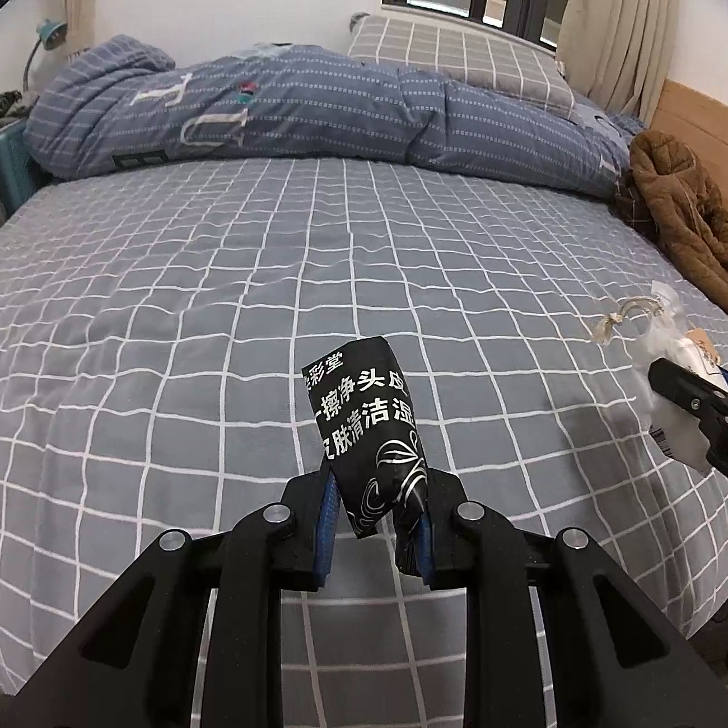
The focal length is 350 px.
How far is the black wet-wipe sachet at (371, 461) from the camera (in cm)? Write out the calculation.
Actual span ≈ 2.5 cm
Endpoints: (333, 473), (422, 447)
Span in the image = √((422 − 333)² + (473 − 447)²) = 93 px
Depth = focal length × actual span / span in the image = 350 × 2.5 / 93 = 9.4 cm
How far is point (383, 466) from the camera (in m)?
0.082
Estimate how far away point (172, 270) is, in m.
0.299
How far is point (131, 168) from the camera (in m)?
0.550
